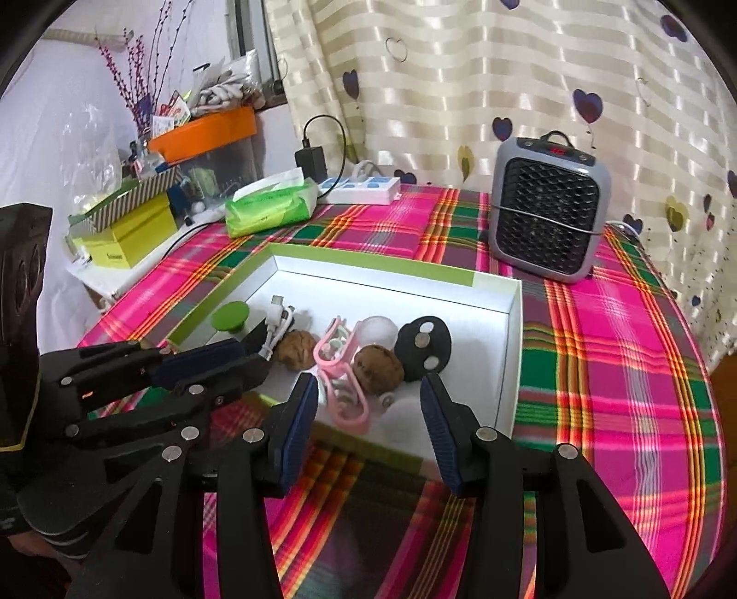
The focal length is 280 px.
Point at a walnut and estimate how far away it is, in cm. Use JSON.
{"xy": [379, 362], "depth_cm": 16.7}
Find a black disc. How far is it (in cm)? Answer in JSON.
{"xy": [424, 343], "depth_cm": 17.4}
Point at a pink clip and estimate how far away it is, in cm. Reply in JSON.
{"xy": [343, 364], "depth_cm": 17.7}
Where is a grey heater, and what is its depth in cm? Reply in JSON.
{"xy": [548, 226], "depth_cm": 21.3}
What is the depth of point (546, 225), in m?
0.215
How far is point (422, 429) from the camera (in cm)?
15.6
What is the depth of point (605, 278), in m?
0.241
